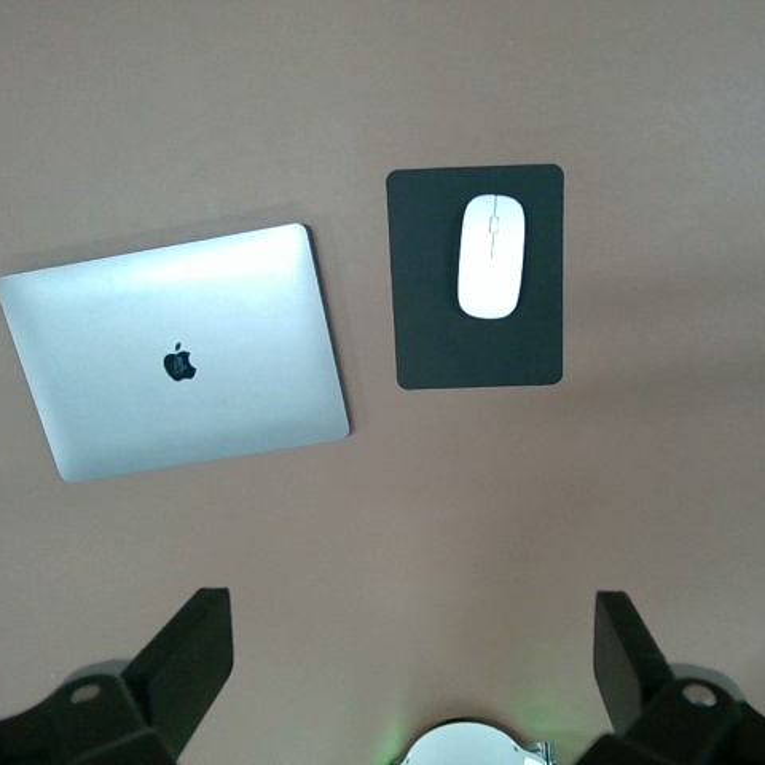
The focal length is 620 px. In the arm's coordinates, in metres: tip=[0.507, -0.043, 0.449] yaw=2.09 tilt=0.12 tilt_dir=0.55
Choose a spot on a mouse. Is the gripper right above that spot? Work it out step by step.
Mouse: pixel (490, 270)
Spot straight below the gripper: (439, 358)
Gap right in the picture ≈ 0.049 m
Gap up in the picture ≈ 0.085 m
Picture right, in the arm's axes = (cos(yaw), sin(yaw)) = (cos(2.09), sin(2.09)) = (-0.496, 0.868)
Picture up, in the arm's axes = (-sin(yaw), cos(yaw)) = (-0.868, -0.496)
Move = gap right × picture right + gap up × picture up = 0.049 × (-0.496, 0.868) + 0.085 × (-0.868, -0.496) = (-0.098, 0.000) m
Goal = tip + move = (0.507, -0.043) + (-0.098, 0.000) = (0.409, -0.043) m
Length of the move = √((-0.098)² + 0.000²) = 0.098 m
Lined up (within 0.02 m)? 0.098 ≥ 0.02, so no
